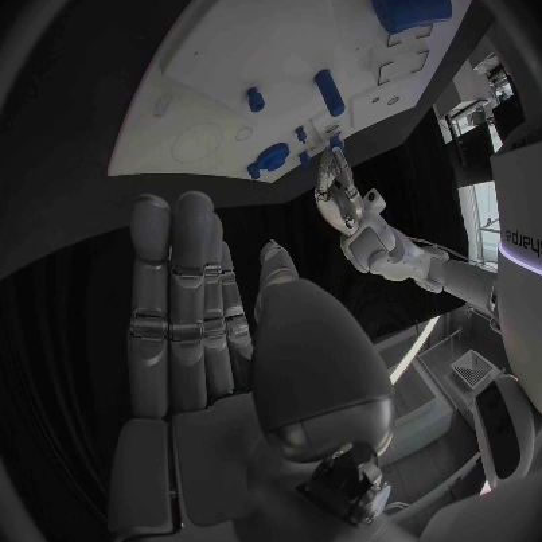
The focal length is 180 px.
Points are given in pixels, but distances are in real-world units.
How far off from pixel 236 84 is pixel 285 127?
141 millimetres

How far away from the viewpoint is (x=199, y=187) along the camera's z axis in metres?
0.30

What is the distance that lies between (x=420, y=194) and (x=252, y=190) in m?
1.52

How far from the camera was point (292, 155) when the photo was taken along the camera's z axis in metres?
0.35

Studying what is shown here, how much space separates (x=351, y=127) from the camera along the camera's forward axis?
0.30 metres

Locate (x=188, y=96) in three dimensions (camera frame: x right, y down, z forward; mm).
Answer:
(-66, -118, 115)

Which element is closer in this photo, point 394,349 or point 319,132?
point 319,132

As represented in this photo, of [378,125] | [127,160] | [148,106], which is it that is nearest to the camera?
[148,106]

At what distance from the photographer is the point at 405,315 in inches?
53.25

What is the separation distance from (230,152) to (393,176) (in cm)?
160.1

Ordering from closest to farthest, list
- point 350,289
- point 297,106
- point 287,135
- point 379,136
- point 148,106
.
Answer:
point 148,106 → point 297,106 → point 287,135 → point 379,136 → point 350,289

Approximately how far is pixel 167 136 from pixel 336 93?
0.543 ft

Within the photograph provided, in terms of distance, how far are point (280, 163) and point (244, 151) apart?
8.3cm

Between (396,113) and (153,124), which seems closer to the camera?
(153,124)

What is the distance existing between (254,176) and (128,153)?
222mm

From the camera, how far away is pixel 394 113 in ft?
0.90

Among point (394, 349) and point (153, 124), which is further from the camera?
point (394, 349)

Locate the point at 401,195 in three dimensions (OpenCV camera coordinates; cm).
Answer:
(113.9, -54.2, 130.2)

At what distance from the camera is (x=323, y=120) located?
0.782 ft

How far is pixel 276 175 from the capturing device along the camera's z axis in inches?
16.93

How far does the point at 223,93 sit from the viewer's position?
0.12m

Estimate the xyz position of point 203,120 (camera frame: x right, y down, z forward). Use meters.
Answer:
(-0.066, -0.123, 0.152)

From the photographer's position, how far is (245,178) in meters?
0.35
